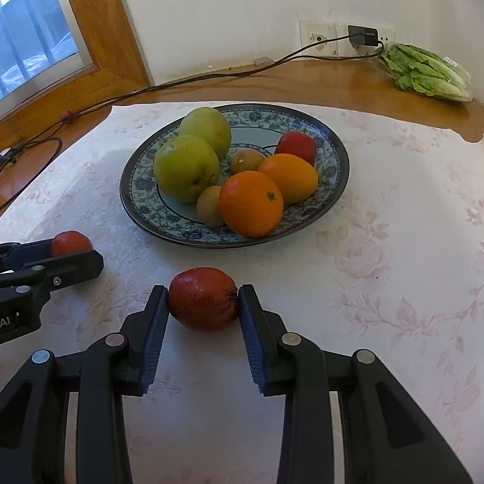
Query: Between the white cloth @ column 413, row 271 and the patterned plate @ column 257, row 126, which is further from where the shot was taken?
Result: My answer is the patterned plate.
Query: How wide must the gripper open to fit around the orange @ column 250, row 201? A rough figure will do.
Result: 0.03 m or so.
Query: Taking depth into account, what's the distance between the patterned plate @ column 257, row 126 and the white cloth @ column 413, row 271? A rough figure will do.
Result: I'd say 0.19 m.
